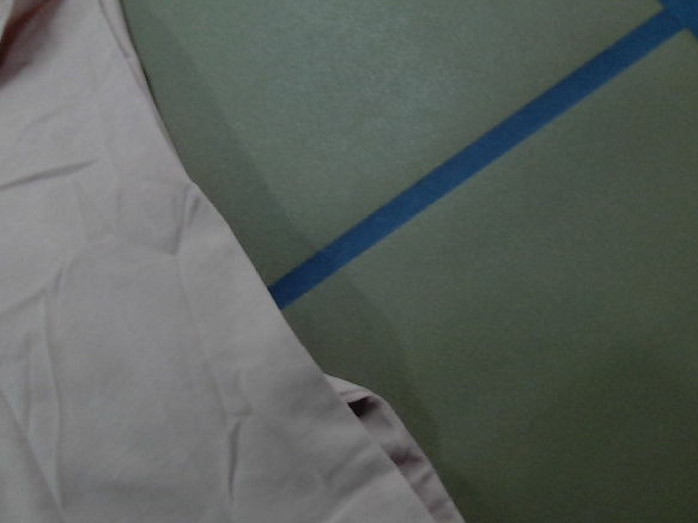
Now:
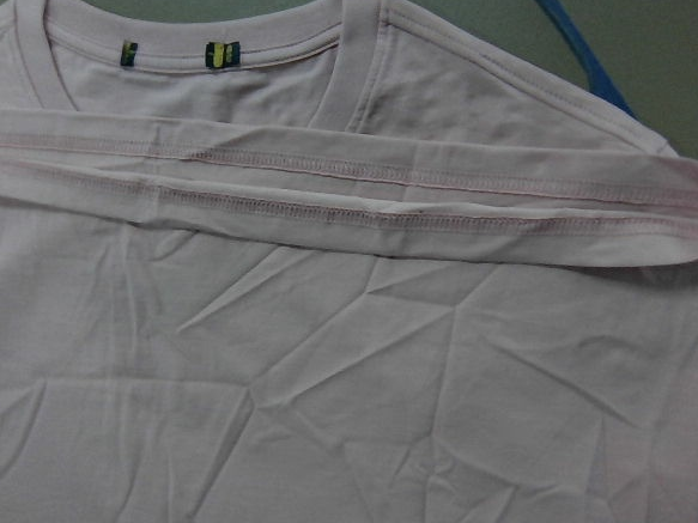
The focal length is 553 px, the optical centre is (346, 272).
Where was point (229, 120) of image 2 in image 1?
out of view
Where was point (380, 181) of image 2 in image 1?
out of view
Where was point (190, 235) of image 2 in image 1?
out of view
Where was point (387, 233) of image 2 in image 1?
out of view
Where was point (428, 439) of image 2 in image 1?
out of view
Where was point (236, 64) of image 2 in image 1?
out of view
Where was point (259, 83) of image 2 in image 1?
out of view
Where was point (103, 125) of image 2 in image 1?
out of view
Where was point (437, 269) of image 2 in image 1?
out of view
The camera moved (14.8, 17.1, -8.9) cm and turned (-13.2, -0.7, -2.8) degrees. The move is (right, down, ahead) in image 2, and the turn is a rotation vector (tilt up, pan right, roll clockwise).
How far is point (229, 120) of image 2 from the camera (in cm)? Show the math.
In image 1: out of view, so can't triangulate
Depth: about 26.6 cm
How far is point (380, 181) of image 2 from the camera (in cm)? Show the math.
In image 1: out of view, so can't triangulate
Depth: about 25.2 cm
